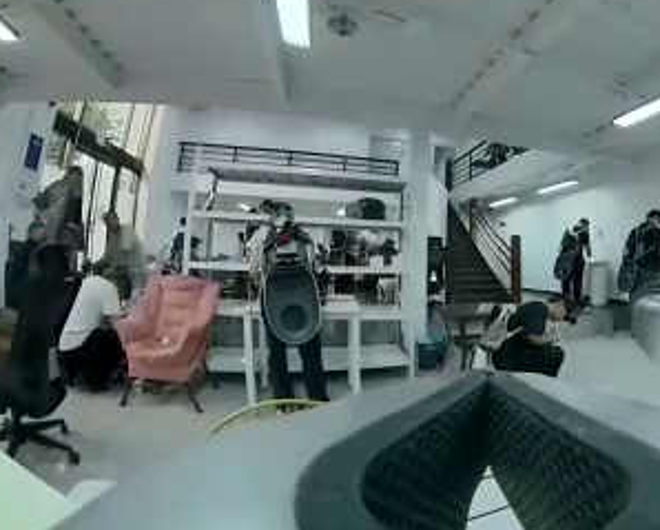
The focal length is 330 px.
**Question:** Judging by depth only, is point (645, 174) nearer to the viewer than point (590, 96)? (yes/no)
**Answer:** no

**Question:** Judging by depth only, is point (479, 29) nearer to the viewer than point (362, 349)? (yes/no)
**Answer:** yes

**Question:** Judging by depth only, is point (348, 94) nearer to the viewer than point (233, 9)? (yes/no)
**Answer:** no

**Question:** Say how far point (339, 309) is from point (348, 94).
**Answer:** 2.29 meters

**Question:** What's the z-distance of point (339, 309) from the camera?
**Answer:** 2.51 meters

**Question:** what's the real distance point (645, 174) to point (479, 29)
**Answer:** 3.77 meters

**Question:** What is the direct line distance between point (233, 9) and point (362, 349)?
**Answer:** 3.11 meters

